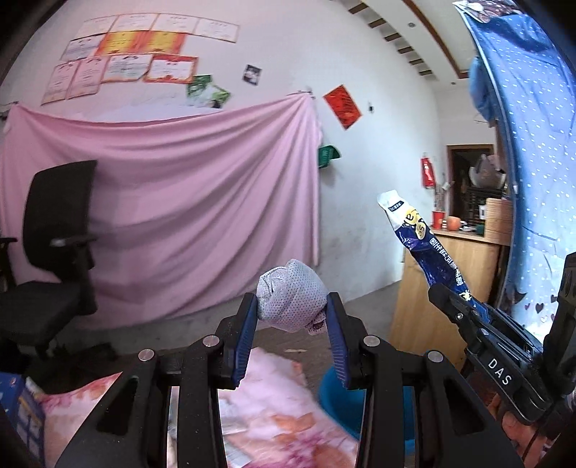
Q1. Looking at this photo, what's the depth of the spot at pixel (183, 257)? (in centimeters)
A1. 95.1 centimeters

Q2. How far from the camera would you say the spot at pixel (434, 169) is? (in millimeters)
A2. 2622 millimeters

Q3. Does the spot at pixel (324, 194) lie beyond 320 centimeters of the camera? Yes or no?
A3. no

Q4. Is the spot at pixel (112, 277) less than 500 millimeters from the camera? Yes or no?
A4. no

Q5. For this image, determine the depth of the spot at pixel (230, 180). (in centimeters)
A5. 103.3 centimeters

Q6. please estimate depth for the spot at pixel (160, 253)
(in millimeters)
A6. 882 millimeters

